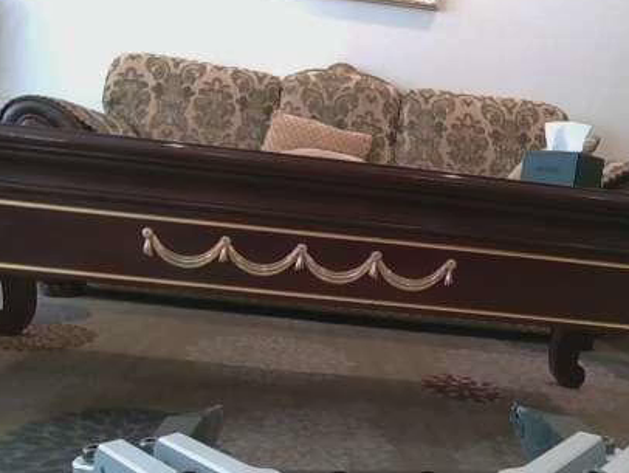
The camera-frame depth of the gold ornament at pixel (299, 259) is 0.89 meters.
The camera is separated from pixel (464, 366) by 1.73 meters.
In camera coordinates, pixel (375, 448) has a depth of 1.12 meters.
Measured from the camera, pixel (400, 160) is 2.68 meters away.
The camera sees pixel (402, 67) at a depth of 2.99 meters.
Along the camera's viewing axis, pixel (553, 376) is 1.67 meters out.
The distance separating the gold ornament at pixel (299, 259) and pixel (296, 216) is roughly 0.06 meters.
